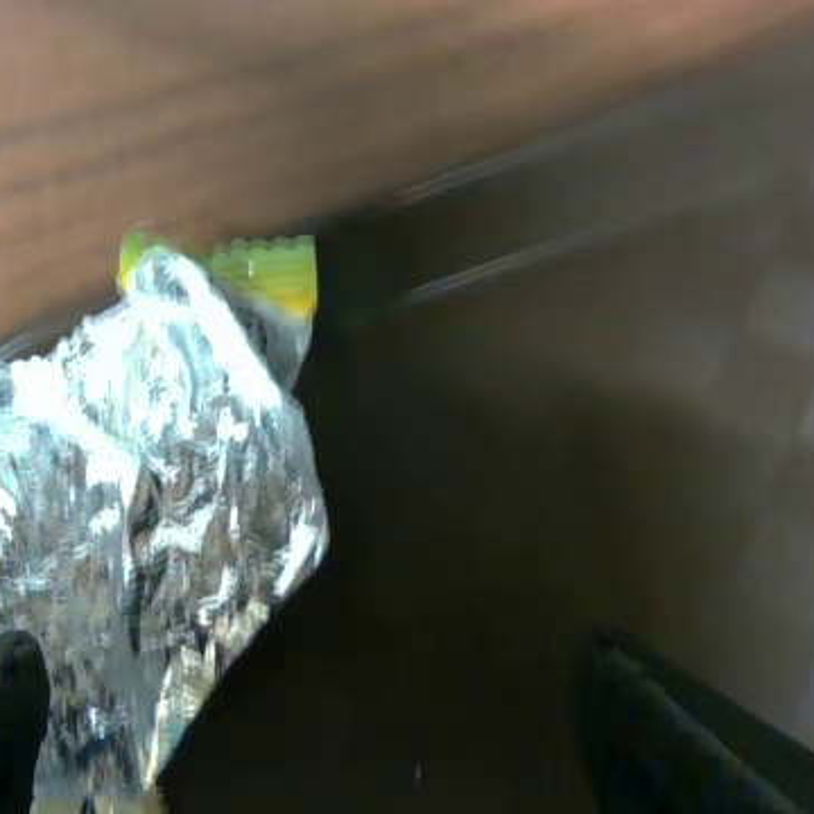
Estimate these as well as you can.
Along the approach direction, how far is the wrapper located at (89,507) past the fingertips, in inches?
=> Approximately 0.5 inches
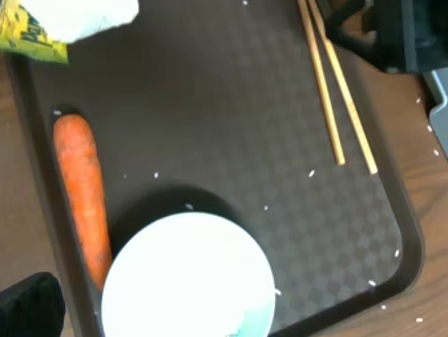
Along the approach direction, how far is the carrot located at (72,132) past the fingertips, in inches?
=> Approximately 8.8 inches
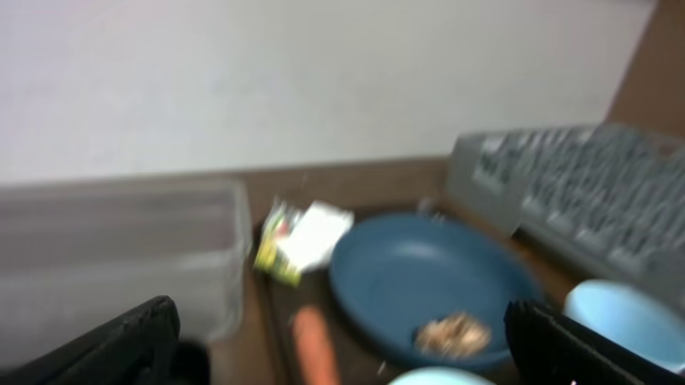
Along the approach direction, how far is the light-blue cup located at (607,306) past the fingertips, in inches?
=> Approximately 5.7 inches
